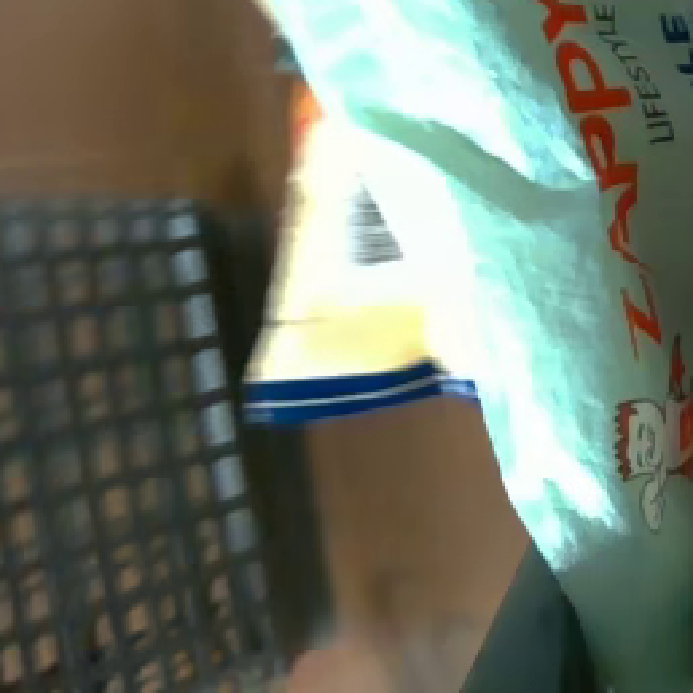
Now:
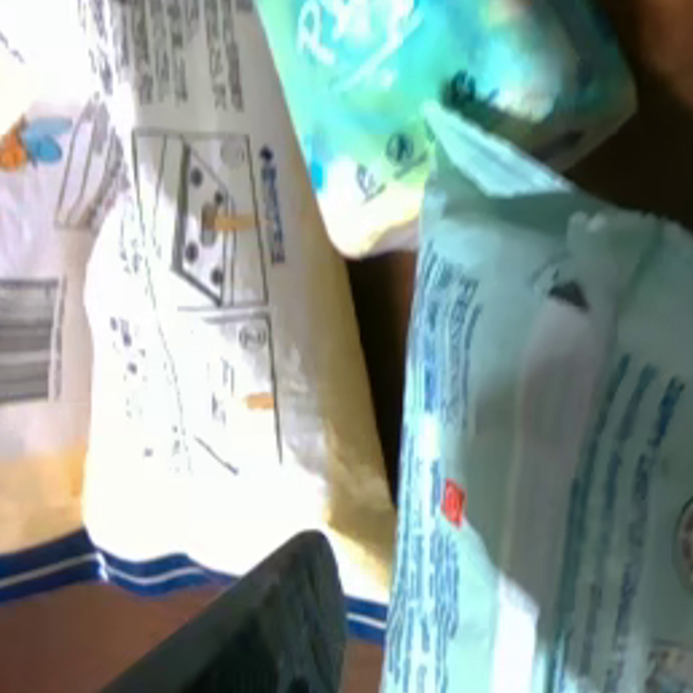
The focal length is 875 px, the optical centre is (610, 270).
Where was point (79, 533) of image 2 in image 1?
[426, 360]
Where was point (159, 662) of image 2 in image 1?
on the gripper
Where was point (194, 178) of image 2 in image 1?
hidden
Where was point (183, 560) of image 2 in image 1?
hidden
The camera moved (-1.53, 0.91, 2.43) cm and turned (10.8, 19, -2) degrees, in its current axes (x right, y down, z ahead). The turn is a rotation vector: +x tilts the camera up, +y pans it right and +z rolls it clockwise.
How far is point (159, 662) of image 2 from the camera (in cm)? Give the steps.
In image 1: it moves with the camera, so can't triangulate
Estimated depth ≈ 6.8 cm
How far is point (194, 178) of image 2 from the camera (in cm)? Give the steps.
In image 1: hidden, so can't triangulate
Estimated depth ≈ 14.8 cm
